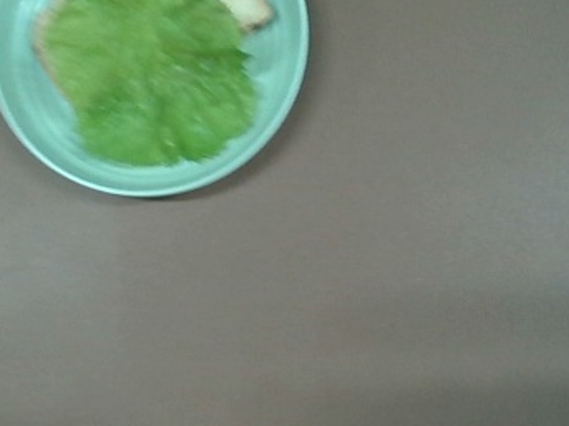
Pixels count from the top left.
| camera depth of the spot at <150, 106> | 39 cm |
| range to the spot at <57, 382> | 40 cm |
| 3D distance between the spot at <83, 65> and the spot at <150, 106> | 5 cm |
| depth of the spot at <83, 65> | 38 cm |
| real distance the spot at <57, 382> to the spot at <423, 50> | 31 cm |
| the spot at <83, 408> camera range | 39 cm |
